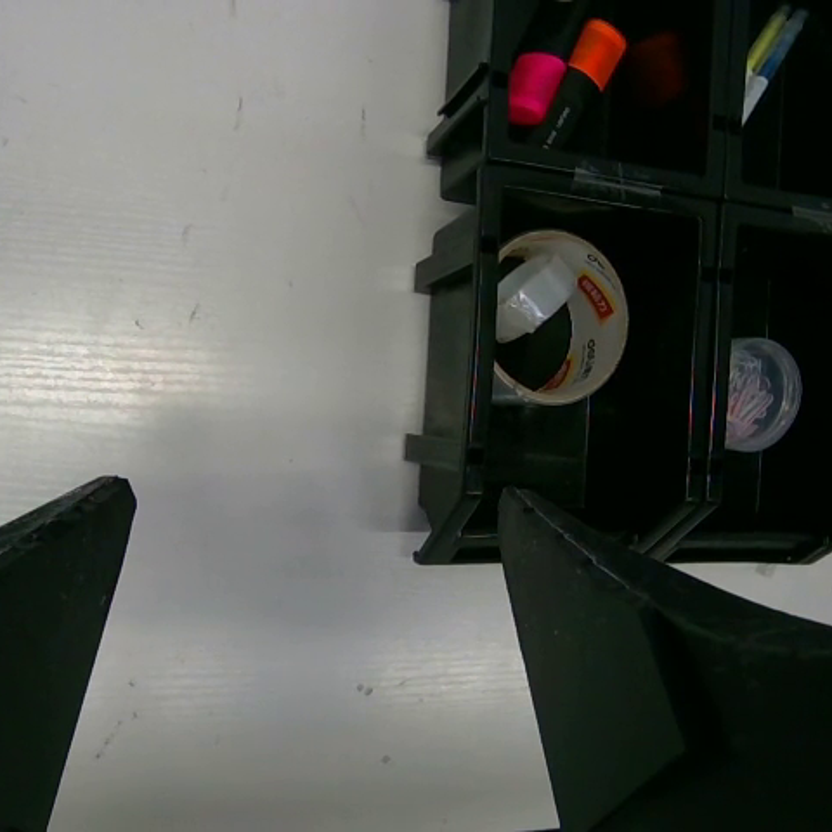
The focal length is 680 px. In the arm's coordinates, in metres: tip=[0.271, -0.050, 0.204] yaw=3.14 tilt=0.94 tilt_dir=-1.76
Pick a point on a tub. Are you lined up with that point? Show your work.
Tub: at (763, 392)
Where the gripper would land if lowered straight down: (228, 469)
Error right in the picture ~ 0.271 m
Error up in the picture ~ 0.042 m
Picture right, in the arm's axes = (cos(yaw), sin(yaw)) = (cos(3.14), sin(3.14)) = (-1.000, 0.002)
Picture up, in the arm's axes = (-sin(yaw), cos(yaw)) = (-0.002, -1.000)
Move = error right * picture right + error up * picture up = 0.271 * (-1.000, 0.002) + 0.042 * (-0.002, -1.000) = (-0.271, -0.041) m
New position = tip + move = (0.271, -0.050) + (-0.271, -0.041) = (0.000, -0.091) m
Length of the move = sqrt((-0.271)**2 + (-0.041)**2) = 0.274 m
Lined up (within 0.02 m)? 0.274 >= 0.02, so no
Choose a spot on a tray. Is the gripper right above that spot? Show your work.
Tray: at (451, 435)
Where the gripper would land if lowered straight down: (228, 469)
Error right in the picture ~ 0.093 m
Error up in the picture ~ 0.017 m
Picture right, in the arm's axes = (cos(yaw), sin(yaw)) = (cos(3.14), sin(3.14)) = (-1.000, 0.002)
Picture up, in the arm's axes = (-sin(yaw), cos(yaw)) = (-0.002, -1.000)
Move = error right * picture right + error up * picture up = 0.093 * (-1.000, 0.002) + 0.017 * (-0.002, -1.000) = (-0.093, -0.017) m
New position = tip + move = (0.271, -0.050) + (-0.093, -0.017) = (0.178, -0.067) m
Length of the move = sqrt((-0.093)**2 + (-0.017)**2) = 0.095 m
Lined up (within 0.02 m)? 0.095 >= 0.02, so no
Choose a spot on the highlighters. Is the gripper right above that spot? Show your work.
Highlighters: at (571, 80)
Where the gripper would land if lowered straight down: (228, 469)
Error right in the picture ~ 0.175 m
Error up in the picture ~ 0.208 m
Picture right, in the arm's axes = (cos(yaw), sin(yaw)) = (cos(3.14), sin(3.14)) = (-1.000, 0.002)
Picture up, in the arm's axes = (-sin(yaw), cos(yaw)) = (-0.002, -1.000)
Move = error right * picture right + error up * picture up = 0.175 * (-1.000, 0.002) + 0.208 * (-0.002, -1.000) = (-0.175, -0.208) m
New position = tip + move = (0.271, -0.050) + (-0.175, -0.208) = (0.096, -0.258) m
Length of the move = sqrt((-0.175)**2 + (-0.208)**2) = 0.272 m
Lined up (within 0.02 m)? 0.272 >= 0.02, so no
